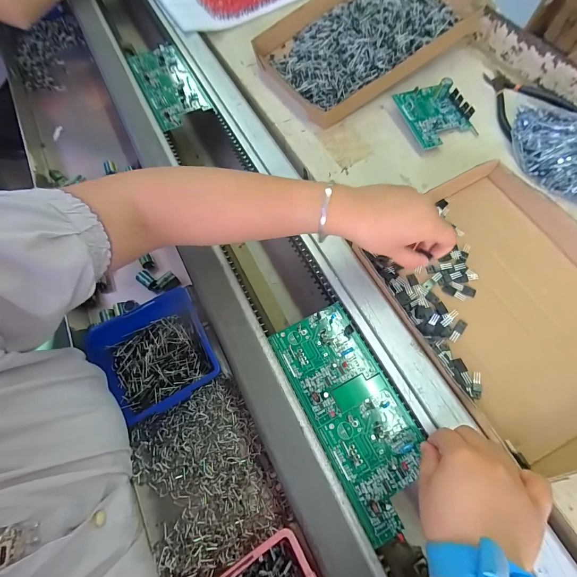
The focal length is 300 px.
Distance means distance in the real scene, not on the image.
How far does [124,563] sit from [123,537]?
0.63 inches

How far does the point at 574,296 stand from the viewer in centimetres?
35.7

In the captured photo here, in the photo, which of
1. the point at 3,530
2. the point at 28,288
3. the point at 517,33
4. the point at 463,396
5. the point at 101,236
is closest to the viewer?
the point at 3,530

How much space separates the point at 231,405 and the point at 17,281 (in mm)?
244

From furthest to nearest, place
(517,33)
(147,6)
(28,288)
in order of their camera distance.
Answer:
(147,6), (517,33), (28,288)

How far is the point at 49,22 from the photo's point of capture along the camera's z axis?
0.738 m

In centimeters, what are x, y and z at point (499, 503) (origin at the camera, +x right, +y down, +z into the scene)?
(14.4, 14.8, 20.7)

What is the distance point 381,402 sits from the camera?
12.76 inches

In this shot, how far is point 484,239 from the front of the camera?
1.268 feet

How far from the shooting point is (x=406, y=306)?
35.9cm

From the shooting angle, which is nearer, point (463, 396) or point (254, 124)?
point (463, 396)

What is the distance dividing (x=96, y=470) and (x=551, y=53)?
2.544 ft

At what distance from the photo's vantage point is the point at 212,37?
63.0cm

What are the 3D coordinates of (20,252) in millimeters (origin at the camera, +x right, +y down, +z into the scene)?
(-176, -23, 198)

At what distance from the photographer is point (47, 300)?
22.0cm

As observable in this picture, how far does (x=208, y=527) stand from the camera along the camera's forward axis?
31.4cm

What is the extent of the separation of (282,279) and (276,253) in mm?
47

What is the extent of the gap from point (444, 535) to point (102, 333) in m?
0.377

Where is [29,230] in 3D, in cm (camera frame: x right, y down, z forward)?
(-17.8, -4.0, 20.7)

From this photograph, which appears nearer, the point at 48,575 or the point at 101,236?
the point at 48,575

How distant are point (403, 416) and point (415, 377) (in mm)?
43

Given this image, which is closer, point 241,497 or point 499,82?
point 241,497

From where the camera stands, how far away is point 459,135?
0.463m
